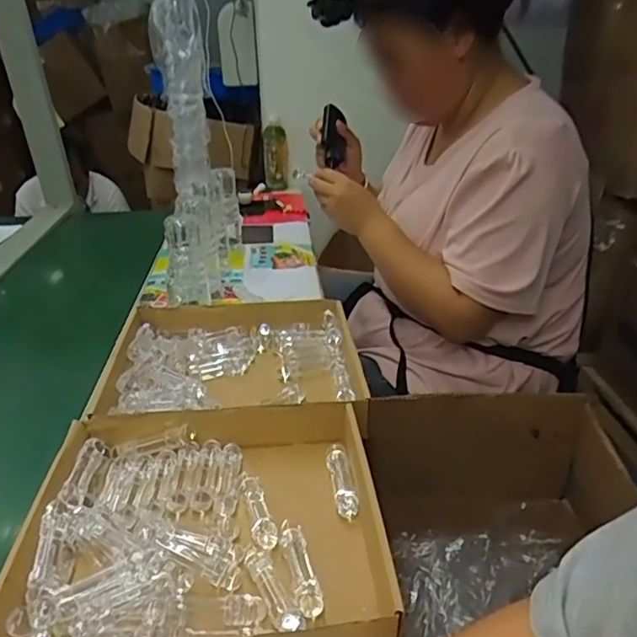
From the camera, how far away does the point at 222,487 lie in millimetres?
585

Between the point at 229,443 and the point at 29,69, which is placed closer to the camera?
the point at 229,443

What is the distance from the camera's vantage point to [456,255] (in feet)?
2.674

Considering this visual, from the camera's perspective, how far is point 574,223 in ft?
2.764

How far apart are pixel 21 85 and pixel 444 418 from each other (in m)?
1.399

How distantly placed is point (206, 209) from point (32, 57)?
907mm

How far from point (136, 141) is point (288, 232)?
105.5 centimetres

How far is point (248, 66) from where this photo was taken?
6.962ft

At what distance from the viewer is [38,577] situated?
1.433 ft

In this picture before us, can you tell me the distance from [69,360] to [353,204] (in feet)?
2.448

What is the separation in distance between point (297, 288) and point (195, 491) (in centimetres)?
60.8

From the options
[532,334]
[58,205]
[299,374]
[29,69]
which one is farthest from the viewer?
[58,205]

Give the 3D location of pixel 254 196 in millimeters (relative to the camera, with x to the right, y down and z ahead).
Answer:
(-189, -354, 1668)

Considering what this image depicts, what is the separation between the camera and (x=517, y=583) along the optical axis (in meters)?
0.899

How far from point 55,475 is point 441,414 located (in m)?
0.593

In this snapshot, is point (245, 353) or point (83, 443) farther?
point (245, 353)

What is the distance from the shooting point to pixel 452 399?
89.1cm

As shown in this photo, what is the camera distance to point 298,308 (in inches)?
34.75

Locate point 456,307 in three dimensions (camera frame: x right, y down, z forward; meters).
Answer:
(0.205, -0.013, 0.838)

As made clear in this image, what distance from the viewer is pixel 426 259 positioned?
850 mm

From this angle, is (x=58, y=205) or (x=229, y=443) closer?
(x=229, y=443)

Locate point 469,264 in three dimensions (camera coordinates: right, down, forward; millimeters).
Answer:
(213, -74, 800)

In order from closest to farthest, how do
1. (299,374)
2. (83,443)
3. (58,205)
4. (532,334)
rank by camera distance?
(83,443)
(299,374)
(532,334)
(58,205)
